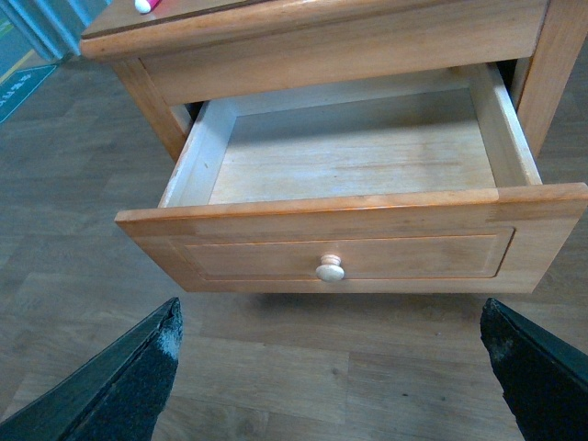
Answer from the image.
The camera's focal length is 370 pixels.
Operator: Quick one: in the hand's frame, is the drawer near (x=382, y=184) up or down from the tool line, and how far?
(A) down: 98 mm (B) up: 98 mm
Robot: (A)
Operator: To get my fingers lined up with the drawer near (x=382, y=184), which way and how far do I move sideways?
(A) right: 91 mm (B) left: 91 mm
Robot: (A)
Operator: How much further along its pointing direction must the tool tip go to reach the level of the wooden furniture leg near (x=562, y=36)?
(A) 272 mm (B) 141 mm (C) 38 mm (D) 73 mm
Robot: (A)
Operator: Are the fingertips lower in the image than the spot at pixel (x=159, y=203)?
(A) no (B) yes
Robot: (B)
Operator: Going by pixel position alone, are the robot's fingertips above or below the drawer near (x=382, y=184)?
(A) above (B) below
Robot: (B)
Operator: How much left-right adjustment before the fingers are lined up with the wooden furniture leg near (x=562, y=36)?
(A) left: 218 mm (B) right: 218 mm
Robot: (B)
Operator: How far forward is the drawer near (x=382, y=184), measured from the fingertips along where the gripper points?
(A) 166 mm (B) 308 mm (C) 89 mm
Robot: (B)
